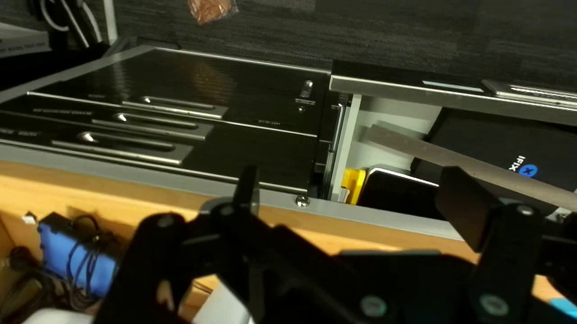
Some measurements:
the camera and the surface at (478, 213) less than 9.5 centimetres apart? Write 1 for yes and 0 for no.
0
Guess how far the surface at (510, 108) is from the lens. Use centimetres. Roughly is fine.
39 centimetres
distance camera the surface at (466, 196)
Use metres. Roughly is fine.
0.14 metres
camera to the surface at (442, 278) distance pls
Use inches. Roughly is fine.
3 inches
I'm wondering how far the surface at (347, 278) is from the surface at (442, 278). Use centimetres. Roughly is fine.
3 centimetres
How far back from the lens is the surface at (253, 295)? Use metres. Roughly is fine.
0.10 metres
